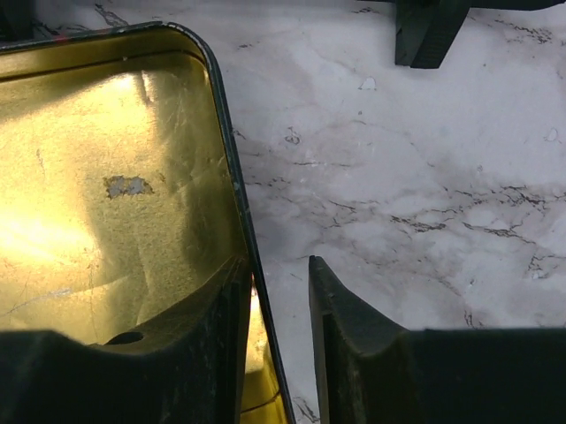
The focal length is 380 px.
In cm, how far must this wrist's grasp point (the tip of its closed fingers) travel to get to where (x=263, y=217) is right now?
3.1

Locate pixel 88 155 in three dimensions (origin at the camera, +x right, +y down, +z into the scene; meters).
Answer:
(-0.076, -0.022, 0.152)

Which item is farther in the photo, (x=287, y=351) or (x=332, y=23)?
(x=287, y=351)

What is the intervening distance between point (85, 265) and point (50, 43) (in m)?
0.086

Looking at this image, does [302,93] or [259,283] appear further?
[302,93]

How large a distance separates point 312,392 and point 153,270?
0.106 meters

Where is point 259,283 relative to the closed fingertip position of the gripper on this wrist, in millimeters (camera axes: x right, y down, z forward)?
(-7, 7, -7)

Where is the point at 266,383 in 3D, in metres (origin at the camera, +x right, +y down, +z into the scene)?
(-0.008, 0.084, 0.188)

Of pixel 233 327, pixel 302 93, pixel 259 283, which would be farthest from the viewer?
pixel 302 93

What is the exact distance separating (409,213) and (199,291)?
0.393 ft

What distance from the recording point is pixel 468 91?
0.176 metres

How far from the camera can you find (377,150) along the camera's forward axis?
0.577ft

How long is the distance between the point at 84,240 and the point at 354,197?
11.8 cm

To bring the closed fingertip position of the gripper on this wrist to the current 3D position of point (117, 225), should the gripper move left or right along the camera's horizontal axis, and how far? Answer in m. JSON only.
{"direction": "left", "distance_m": 0.067}

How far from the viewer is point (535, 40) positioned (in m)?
0.176

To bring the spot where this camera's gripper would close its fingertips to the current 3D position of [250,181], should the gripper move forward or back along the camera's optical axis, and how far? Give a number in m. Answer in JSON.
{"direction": "forward", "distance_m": 0.020}

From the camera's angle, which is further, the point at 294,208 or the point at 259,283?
the point at 294,208

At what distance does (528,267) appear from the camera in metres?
0.207

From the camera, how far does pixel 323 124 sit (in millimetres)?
168

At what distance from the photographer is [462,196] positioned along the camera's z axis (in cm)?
18.9

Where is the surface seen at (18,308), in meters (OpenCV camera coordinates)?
(-0.111, 0.041, 0.162)

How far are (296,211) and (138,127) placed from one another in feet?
0.246

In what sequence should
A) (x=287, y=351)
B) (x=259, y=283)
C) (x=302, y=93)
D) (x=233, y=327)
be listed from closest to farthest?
(x=233, y=327), (x=259, y=283), (x=302, y=93), (x=287, y=351)

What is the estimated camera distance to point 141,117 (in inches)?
5.98

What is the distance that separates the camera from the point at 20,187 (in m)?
0.151

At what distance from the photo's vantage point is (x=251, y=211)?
17.2cm

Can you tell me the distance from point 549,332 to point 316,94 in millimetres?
146
